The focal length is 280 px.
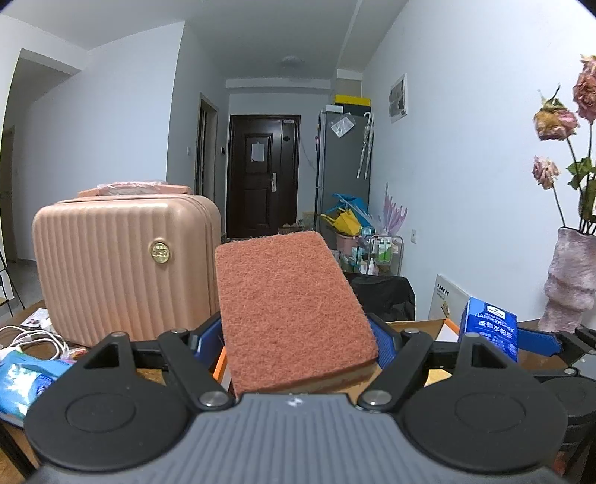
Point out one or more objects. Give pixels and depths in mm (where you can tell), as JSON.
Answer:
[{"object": "cardboard box", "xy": [443, 328], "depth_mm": 381}, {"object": "blue tissue pack", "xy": [490, 328], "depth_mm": 171}, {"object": "sponge", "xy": [289, 309], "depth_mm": 128}, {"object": "table", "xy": [536, 359]}, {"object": "vase", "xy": [570, 283]}, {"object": "blue-white packet", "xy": [22, 376]}]

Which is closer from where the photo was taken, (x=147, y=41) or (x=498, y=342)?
(x=498, y=342)

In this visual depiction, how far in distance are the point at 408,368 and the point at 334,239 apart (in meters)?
2.791

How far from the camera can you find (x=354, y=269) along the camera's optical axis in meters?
2.274

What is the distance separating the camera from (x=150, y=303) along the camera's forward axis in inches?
12.23

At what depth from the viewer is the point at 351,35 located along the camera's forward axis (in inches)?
84.44

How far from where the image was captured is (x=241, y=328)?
0.121 m

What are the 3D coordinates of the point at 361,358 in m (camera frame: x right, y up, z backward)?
(0.028, -0.047, -0.110)

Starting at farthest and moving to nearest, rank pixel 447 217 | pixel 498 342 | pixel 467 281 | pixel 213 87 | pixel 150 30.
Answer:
pixel 213 87 → pixel 150 30 → pixel 447 217 → pixel 467 281 → pixel 498 342

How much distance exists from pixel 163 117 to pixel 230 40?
132.3 centimetres

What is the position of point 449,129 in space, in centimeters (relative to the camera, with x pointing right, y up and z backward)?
(78.9, 62.0, -119.4)

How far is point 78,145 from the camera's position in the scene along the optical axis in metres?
2.142

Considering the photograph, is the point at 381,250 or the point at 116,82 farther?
the point at 116,82

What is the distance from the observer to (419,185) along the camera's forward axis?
1.604m

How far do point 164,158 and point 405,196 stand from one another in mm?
2067

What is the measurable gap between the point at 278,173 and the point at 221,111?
1.374 meters

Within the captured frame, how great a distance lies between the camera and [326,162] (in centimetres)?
272.3

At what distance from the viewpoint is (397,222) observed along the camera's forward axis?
6.471 ft
